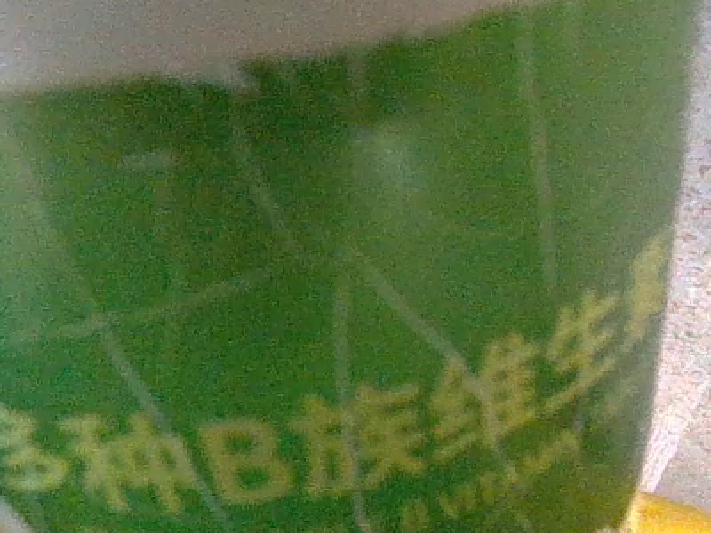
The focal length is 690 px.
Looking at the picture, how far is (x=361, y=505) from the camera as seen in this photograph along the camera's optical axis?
4.4 cm

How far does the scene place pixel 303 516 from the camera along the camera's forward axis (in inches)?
1.72

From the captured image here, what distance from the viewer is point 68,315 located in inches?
1.56

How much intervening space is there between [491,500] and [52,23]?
39 mm

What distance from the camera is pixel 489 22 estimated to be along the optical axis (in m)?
0.038

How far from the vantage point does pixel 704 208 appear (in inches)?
6.90

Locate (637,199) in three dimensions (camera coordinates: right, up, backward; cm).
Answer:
(1.9, 0.5, -4.7)

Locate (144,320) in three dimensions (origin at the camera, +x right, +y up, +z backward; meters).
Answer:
(-0.012, -0.003, -0.039)

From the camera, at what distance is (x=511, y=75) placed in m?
0.039

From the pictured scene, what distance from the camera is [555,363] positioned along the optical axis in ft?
0.150

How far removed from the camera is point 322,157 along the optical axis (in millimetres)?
38

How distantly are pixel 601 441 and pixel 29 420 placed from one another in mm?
39

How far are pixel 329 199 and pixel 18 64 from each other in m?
0.017

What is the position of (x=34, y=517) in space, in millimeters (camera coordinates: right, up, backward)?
(-22, -17, -47)

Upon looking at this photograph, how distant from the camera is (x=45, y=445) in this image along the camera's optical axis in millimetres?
43
